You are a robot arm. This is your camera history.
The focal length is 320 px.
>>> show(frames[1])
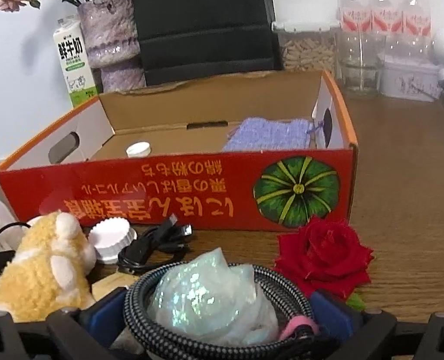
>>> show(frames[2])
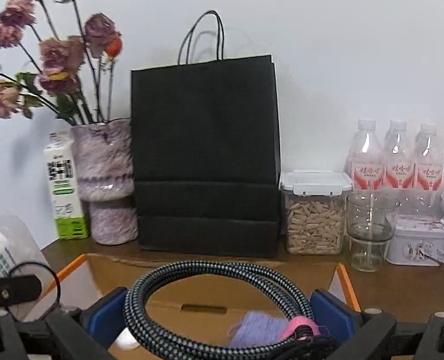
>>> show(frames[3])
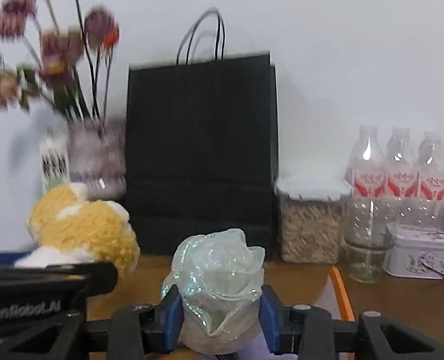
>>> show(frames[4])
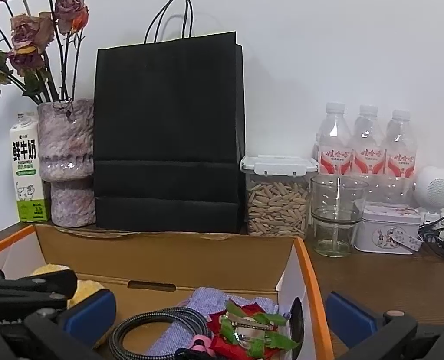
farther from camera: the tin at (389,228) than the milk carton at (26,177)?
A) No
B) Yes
A
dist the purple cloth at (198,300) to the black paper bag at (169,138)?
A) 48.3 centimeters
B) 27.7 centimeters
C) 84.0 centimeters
B
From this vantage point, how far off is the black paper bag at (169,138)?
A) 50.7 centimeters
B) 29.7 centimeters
A
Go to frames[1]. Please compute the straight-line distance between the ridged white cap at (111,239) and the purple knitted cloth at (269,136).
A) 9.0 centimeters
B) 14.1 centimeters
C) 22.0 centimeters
C
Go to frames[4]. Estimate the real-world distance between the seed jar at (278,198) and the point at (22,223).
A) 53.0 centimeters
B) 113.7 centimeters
A
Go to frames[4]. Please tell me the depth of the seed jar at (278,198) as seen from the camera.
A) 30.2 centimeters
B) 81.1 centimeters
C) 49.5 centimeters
C
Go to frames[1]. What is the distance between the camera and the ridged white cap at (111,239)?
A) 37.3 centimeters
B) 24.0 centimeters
B
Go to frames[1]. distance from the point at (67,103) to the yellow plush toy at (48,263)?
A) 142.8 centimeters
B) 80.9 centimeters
B
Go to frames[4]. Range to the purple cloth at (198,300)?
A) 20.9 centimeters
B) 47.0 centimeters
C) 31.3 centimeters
C
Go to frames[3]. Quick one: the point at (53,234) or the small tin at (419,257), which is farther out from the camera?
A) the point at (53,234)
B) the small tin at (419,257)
B
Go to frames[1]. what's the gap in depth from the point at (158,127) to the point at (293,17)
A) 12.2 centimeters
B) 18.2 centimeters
A
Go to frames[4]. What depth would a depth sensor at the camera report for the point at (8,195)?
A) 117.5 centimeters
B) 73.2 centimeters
B
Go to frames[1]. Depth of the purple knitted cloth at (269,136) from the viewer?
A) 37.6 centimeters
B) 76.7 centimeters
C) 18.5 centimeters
A
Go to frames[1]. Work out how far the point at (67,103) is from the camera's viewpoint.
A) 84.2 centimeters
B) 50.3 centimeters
A
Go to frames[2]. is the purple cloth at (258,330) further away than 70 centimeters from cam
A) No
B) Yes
A
